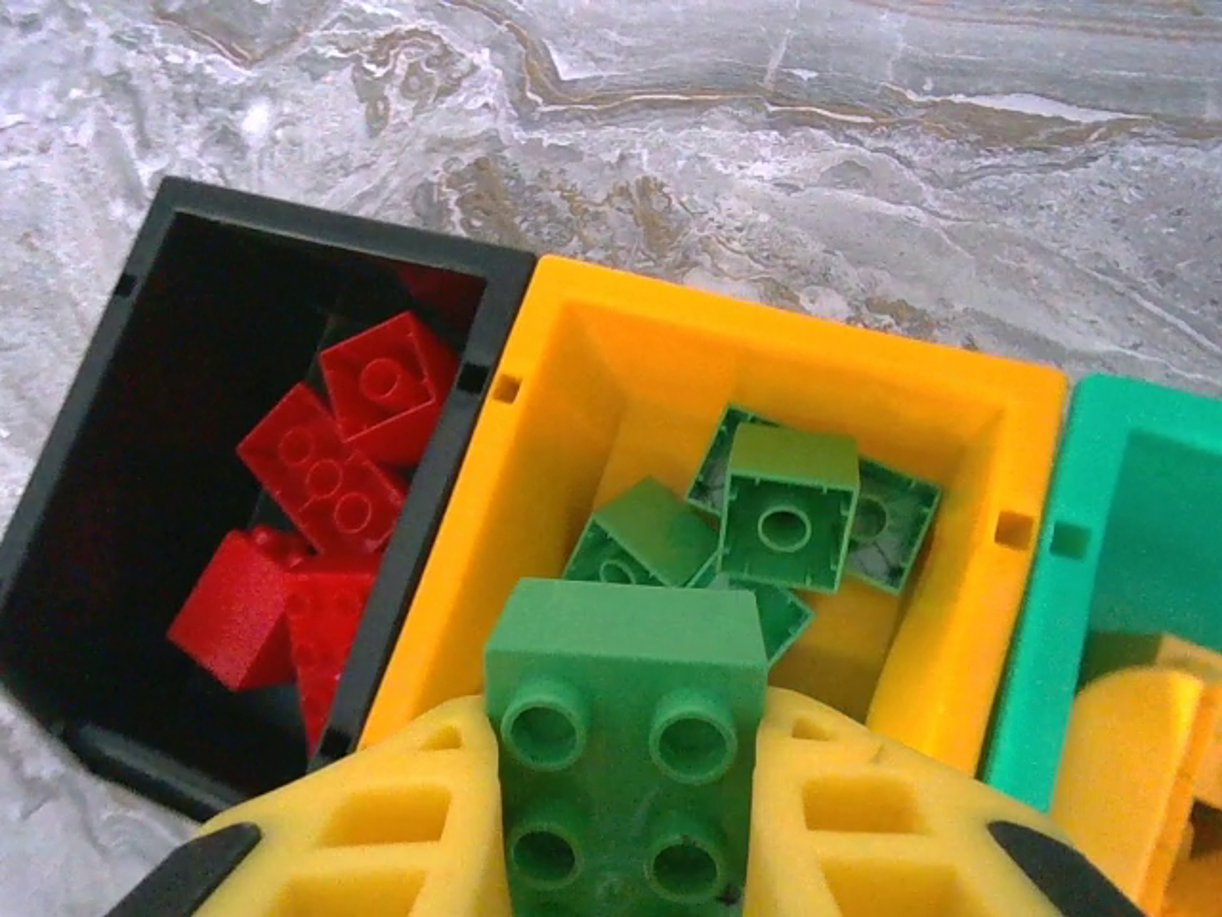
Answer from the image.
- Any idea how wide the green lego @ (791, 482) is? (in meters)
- 0.031 m
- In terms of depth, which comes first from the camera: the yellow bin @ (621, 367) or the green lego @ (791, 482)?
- the green lego
